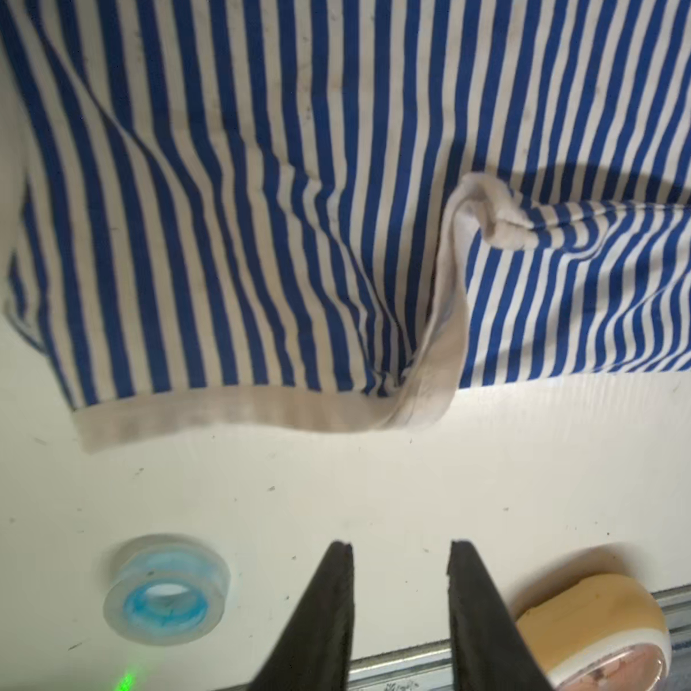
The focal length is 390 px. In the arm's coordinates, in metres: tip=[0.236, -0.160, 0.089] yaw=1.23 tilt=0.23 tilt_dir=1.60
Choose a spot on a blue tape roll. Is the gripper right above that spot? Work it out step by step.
Blue tape roll: at (166, 589)
Spot straight below the gripper: (359, 396)
Offset right in the picture ≈ -0.095 m
Offset up in the picture ≈ -0.087 m
Picture right, in the arm's axes = (cos(yaw), sin(yaw)) = (cos(1.23), sin(1.23)) = (0.334, 0.942)
Picture up, in the arm's axes = (-sin(yaw), cos(yaw)) = (-0.942, 0.334)
Move = offset right × picture right + offset up × picture up = -0.095 × (0.334, 0.942) + (-0.087) × (-0.942, 0.334) = (0.050, -0.119) m
New position = tip + move = (0.236, -0.160) + (0.050, -0.119) = (0.286, -0.279) m
Length of the move = √(0.050² + (-0.119)²) = 0.129 m
Lined up (within 0.02 m)? 0.129 ≥ 0.02, so no
